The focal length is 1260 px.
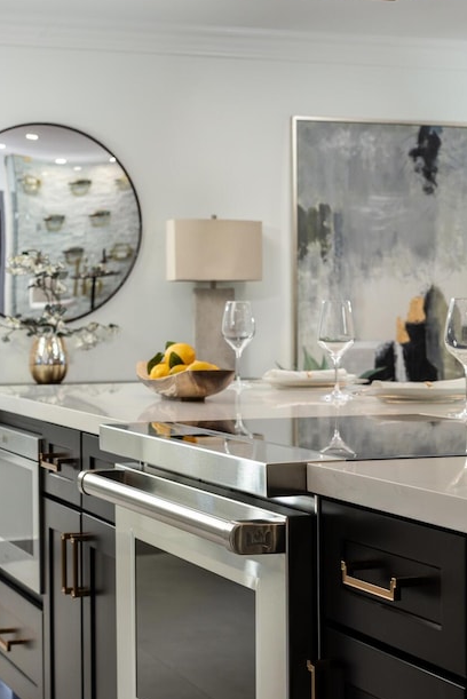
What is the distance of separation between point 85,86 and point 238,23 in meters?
0.84

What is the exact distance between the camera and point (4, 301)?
6176 millimetres

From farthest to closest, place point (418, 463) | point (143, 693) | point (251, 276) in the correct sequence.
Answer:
point (251, 276) → point (143, 693) → point (418, 463)

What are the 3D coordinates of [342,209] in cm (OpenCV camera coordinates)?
(58, -74, 667)

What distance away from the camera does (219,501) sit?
1.96 meters

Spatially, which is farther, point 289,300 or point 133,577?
point 289,300

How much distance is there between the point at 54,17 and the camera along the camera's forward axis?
617 centimetres

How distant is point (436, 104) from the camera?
271 inches

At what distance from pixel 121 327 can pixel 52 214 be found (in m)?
0.67

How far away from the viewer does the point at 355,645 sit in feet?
5.56

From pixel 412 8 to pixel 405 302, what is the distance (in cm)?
160

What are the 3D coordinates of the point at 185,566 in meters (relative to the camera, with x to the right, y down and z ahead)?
(-0.08, 0.37, 2.18)

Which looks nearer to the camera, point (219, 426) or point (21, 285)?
point (219, 426)

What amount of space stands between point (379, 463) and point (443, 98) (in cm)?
545

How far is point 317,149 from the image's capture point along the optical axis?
6.66m

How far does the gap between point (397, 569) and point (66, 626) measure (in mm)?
1575

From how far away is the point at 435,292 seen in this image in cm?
683

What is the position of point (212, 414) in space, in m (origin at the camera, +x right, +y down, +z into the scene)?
(-0.05, 0.14, 2.72)

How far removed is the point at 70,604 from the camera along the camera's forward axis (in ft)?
9.70

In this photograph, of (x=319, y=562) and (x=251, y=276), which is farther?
(x=251, y=276)

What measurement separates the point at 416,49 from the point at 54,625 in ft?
15.1

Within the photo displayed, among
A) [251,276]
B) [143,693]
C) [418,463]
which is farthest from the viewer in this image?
[251,276]

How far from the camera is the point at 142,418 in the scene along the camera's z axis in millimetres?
2658
